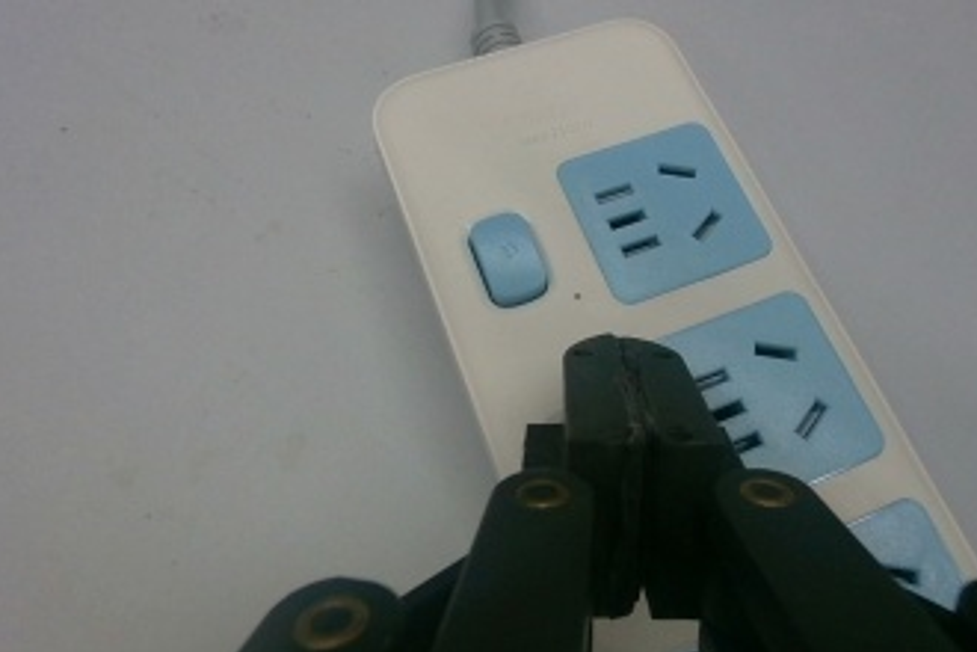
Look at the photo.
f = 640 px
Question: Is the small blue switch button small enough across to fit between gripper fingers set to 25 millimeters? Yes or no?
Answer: Yes

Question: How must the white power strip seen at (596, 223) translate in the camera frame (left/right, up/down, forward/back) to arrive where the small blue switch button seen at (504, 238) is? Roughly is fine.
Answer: 18 millimeters to the left, then 4 millimeters down, then 4 millimeters back

